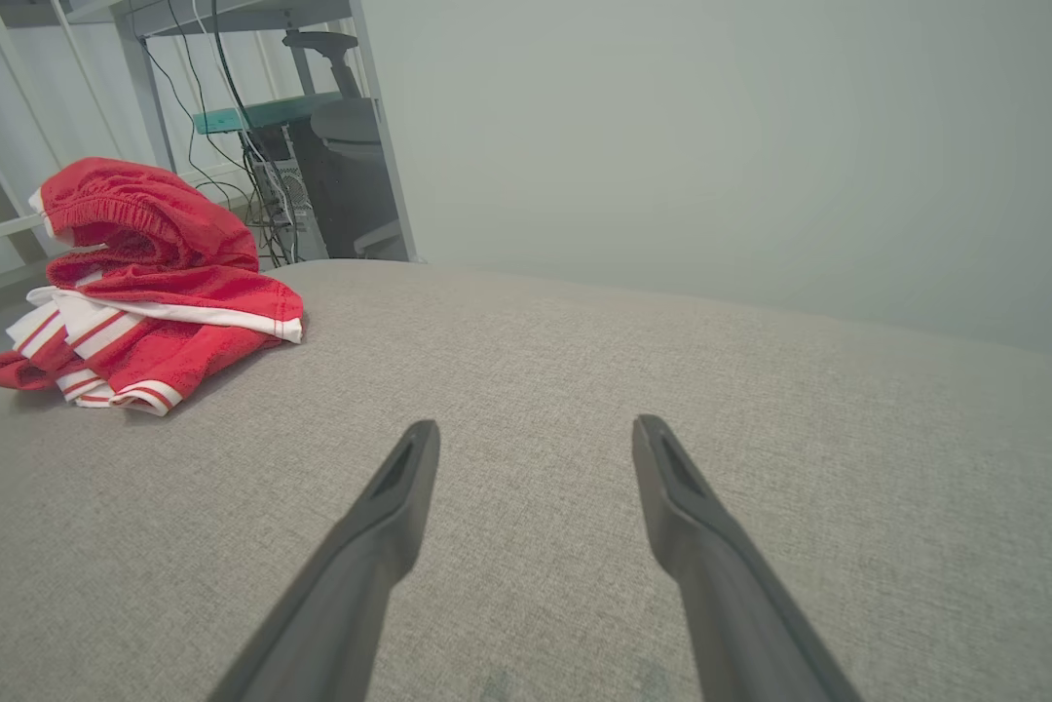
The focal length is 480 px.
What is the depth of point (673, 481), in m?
0.085
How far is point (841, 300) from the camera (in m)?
0.562
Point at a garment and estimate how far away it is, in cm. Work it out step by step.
Position in the image: (138, 293)
Edge pixels: (46, 267), (297, 343)
Apparent size = sqrt((297 - 46)**2 + (343 - 267)**2) = 262 px
True size ~ 17.8 cm
Distance from the camera = focal length * true size / apparent size = 480 * 17.8 / 262 = 32.6 cm
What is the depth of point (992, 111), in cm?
41.6
